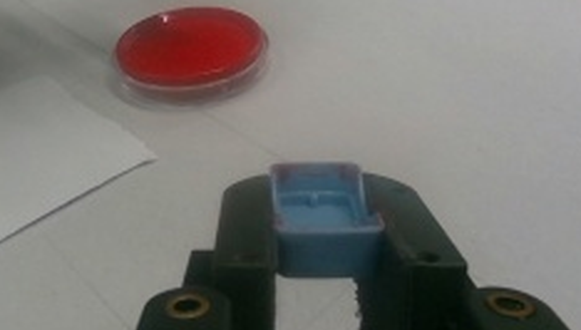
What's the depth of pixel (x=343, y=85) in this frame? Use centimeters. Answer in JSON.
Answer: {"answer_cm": 27.0}
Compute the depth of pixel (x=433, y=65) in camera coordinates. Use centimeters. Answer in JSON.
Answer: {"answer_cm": 28.2}
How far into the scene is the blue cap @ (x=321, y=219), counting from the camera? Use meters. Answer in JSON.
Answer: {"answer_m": 0.096}
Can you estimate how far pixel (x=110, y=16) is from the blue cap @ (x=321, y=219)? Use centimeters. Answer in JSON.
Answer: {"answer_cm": 28.8}
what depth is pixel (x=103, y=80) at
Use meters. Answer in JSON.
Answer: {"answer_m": 0.280}
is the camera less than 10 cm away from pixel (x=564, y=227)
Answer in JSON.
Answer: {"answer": false}
